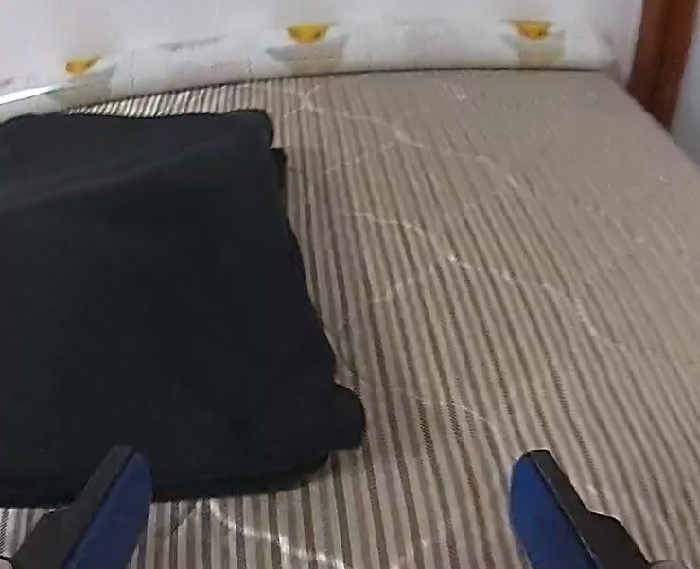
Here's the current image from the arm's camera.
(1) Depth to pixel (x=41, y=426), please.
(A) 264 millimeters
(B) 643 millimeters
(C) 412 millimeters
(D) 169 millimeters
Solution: A
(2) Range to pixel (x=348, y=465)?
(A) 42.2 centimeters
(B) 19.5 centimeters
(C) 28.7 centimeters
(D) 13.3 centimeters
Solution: C
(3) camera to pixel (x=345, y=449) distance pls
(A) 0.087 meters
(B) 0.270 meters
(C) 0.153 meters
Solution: B
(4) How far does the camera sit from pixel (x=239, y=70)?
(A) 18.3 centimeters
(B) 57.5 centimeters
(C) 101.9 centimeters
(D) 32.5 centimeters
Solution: B
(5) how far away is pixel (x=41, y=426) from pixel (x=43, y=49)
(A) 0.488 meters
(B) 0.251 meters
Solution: A
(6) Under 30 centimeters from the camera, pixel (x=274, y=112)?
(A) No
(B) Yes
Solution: A
